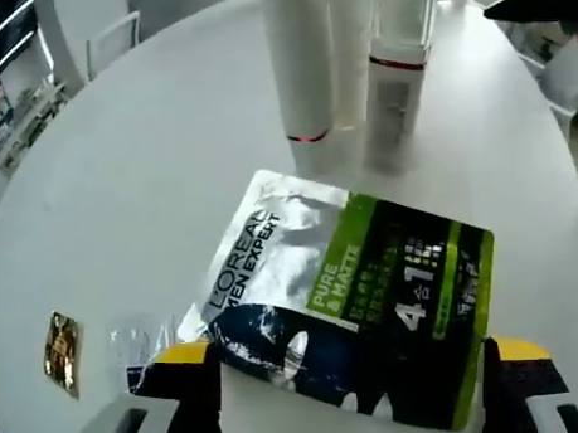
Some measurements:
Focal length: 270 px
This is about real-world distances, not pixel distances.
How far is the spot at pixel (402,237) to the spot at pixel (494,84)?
27.4 cm
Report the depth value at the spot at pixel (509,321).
10.0 cm
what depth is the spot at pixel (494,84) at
23.0 cm
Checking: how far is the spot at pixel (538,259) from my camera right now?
11.3 cm
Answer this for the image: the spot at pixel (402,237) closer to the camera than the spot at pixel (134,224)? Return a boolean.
True
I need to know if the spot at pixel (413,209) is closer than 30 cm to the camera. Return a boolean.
True
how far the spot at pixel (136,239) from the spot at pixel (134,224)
1.7 cm
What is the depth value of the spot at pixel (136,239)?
18.1 cm
